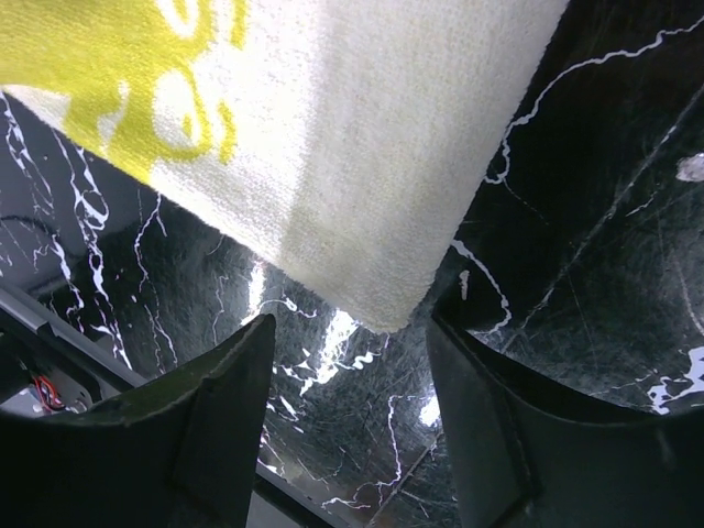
### Depth estimate for pixel (540, 263), please. Measure in metres.
0.122 metres.

### Depth estimate for pixel (88, 107), please. Measure in metres.
0.144 metres.

### Depth estimate for pixel (360, 105), please. Measure in metres.
0.106 metres.

### Depth estimate for pixel (231, 97), please. Measure in metres.
0.123 metres.

